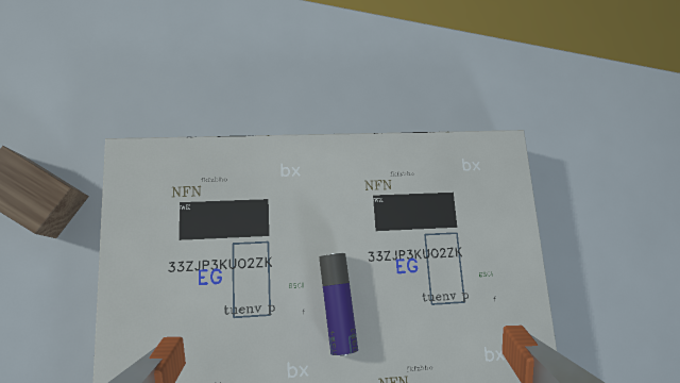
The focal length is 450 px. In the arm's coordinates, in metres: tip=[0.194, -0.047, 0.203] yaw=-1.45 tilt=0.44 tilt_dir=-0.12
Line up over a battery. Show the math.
Battery: at (338, 304)
Spot straight below the gripper: (319, 320)
Error right in the image ~ 0.009 m
Error up in the image ~ 0.008 m
Image right, in the arm's axes = (cos(yaw), sin(yaw)) = (cos(-1.45), sin(-1.45)) = (0.121, -0.993)
Image up, in the arm's axes = (-sin(yaw), cos(yaw)) = (0.993, 0.121)
Move = error right * image right + error up * image up = 0.009 * (0.121, -0.993) + 0.008 * (0.993, 0.121) = (0.009, -0.008) m
Target = tip + move = (0.194, -0.047) + (0.009, -0.008) = (0.203, -0.055) m
Length of the move = sqrt(0.009**2 + (-0.008)**2) = 0.012 m
Lined up already (within 0.02 m)? 0.012 < 0.02, so yes
